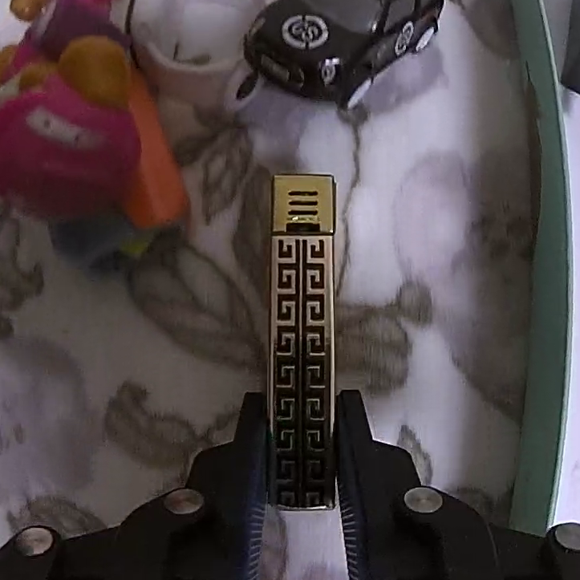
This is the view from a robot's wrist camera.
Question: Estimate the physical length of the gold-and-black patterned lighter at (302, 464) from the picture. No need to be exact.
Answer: 8 cm end to end.

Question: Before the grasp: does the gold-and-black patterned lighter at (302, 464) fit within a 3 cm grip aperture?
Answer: Yes.

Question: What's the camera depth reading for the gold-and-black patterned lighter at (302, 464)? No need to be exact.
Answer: About 11 cm.

